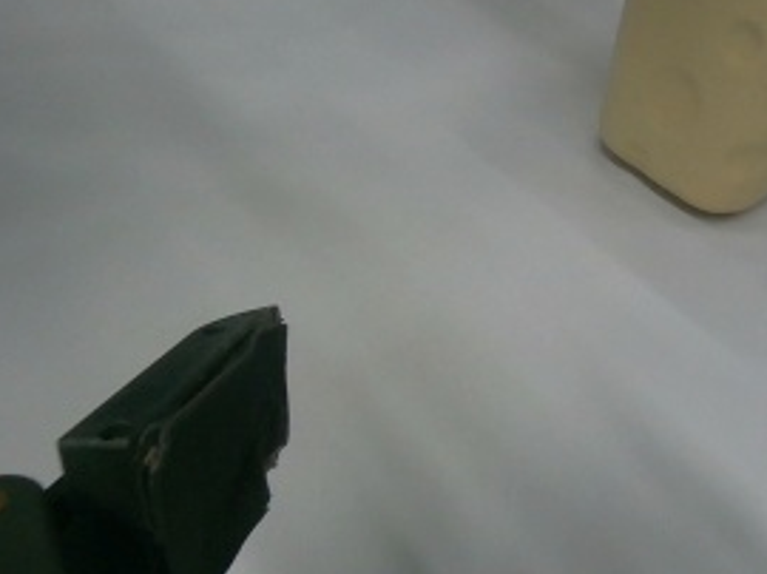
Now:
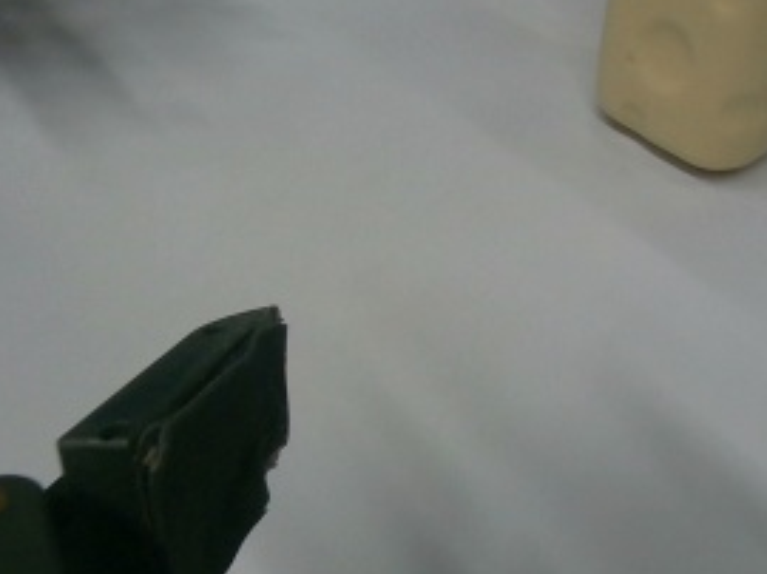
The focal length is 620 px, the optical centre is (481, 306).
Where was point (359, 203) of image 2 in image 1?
[360, 231]
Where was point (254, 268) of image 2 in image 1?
[252, 296]
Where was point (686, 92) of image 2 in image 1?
[691, 136]
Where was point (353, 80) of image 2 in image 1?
[355, 101]
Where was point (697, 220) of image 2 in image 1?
[697, 262]
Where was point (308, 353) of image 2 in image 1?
[307, 389]
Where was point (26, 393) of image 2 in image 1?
[14, 422]
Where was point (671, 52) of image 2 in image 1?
[679, 97]
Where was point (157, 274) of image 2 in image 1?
[152, 298]
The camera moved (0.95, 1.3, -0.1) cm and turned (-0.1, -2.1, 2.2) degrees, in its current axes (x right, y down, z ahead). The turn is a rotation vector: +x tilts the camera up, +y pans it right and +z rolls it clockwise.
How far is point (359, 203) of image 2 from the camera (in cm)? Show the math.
In image 1: (360, 231)
Lens distortion: small
With the camera's turn undone = (360, 231) rotated by (0.1, 2.1, -2.2) degrees = (381, 235)
Parallax in y = 235 - 203 = 32 px
Pixels from centre = 235 - 306 = -71 px
Depth = (focal length * move down - pixels from centre * move ahead) / parallax = (620 * 1.3 - (-71) * (-0.1)) / 32 = (806 - 7.1) / 32 = 798.9 / 32 = 25.0 cm
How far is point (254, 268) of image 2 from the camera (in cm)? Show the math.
In image 1: (252, 296)
Lens distortion: small
With the camera's turn undone = (252, 296) rotated by (0.1, 2.1, -2.2) degrees = (277, 303)
Parallax in y = 303 - 268 = 35 px
Pixels from centre = 303 - 306 = -3 px
Depth = (focal length * move down - pixels from centre * move ahead) / parallax = (620 * 1.3 - (-3) * (-0.1)) / 35 = (806 - 0.3) / 35 = 805.7 / 35 = 23.0 cm
